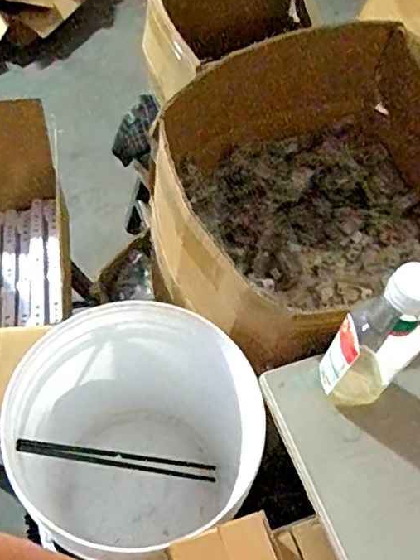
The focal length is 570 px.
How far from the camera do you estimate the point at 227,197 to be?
37.30 inches

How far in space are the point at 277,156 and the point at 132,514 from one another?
0.643 metres

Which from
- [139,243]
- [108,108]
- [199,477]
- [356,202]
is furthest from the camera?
[108,108]

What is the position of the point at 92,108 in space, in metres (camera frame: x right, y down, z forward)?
(-0.344, -0.500, 1.676)

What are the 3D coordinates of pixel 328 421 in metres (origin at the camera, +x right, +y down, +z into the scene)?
(0.126, 0.150, 0.597)

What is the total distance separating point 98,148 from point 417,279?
138.7 centimetres

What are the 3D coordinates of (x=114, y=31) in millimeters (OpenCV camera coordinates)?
(-347, -897, 2101)

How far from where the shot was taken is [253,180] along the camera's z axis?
0.973m

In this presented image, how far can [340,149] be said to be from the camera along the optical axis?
3.250 ft

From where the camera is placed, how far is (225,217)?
0.930 meters

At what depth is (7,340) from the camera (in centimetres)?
80.9

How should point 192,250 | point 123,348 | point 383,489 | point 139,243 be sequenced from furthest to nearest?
point 139,243, point 123,348, point 192,250, point 383,489

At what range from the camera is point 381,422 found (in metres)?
0.593

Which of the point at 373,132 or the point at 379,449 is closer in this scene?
the point at 379,449

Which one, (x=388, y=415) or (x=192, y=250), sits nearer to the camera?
(x=388, y=415)

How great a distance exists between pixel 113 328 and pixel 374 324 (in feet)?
1.191

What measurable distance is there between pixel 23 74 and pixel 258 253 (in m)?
1.612

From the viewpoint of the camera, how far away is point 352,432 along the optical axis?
59.0 cm

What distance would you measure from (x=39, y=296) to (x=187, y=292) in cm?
29.5

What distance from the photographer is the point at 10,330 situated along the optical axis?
826mm

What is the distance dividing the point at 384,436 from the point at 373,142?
571 millimetres

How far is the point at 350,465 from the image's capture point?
58.5cm
